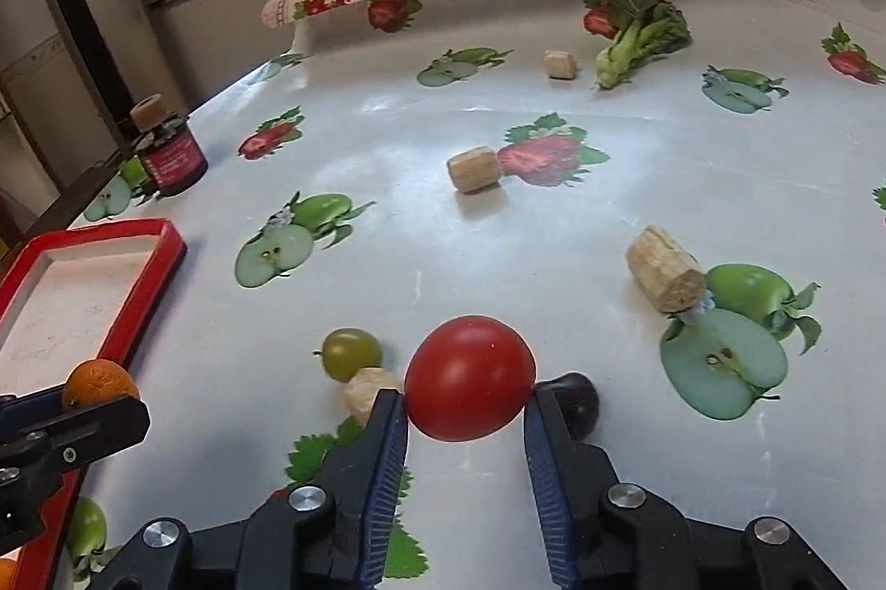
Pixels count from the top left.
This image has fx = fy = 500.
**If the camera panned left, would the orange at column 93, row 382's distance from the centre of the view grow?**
no

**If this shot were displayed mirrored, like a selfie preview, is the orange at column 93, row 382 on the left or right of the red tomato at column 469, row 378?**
right

